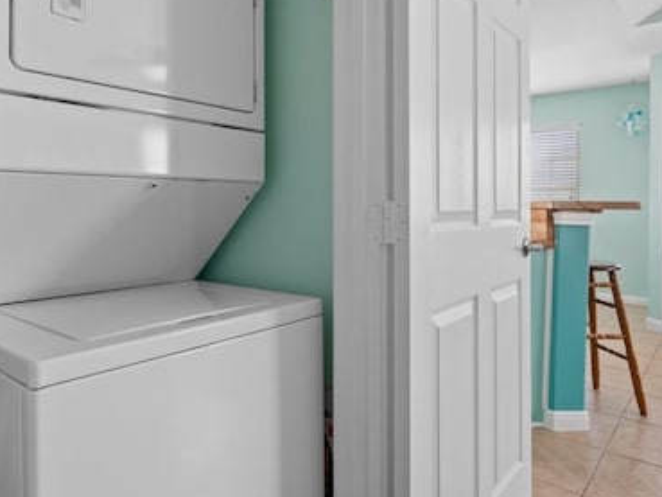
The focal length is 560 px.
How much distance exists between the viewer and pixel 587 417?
9.57ft

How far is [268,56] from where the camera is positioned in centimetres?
155

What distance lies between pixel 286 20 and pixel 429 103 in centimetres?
51

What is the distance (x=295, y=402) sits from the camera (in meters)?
1.34

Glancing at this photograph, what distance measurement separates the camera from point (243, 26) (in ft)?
4.68

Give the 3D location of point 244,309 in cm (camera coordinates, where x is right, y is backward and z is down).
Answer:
(-20, -127, 14)

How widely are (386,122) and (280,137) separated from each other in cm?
40

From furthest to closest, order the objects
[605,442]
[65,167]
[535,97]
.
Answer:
[535,97] → [605,442] → [65,167]

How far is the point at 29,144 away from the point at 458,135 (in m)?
1.03

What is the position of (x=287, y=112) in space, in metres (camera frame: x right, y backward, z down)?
(-0.12, -1.53, -0.39)

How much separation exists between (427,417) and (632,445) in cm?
186

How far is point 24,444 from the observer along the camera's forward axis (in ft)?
2.82

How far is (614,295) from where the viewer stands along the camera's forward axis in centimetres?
319

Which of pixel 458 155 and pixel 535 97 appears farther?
pixel 535 97

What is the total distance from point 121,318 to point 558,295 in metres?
2.20

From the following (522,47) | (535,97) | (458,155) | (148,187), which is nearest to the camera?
(148,187)

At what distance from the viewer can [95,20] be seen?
3.54 ft

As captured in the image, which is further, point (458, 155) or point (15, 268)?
point (458, 155)

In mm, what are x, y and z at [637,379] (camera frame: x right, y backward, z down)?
(1587, -3138, 667)

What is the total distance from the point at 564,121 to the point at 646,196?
1293mm

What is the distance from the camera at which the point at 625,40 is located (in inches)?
190

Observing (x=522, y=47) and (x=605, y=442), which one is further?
(x=605, y=442)

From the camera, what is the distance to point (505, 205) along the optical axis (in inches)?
71.0
